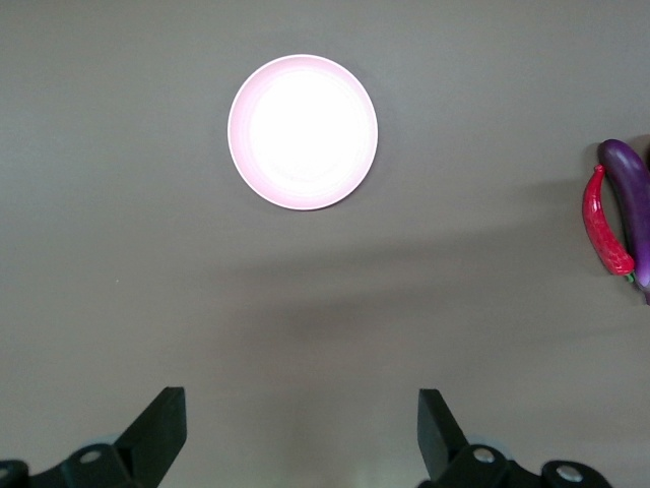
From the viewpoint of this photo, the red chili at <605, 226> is 533 millimeters away.
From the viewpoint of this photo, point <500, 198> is 553 millimeters away.
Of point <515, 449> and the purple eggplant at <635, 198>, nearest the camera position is the purple eggplant at <635, 198>.
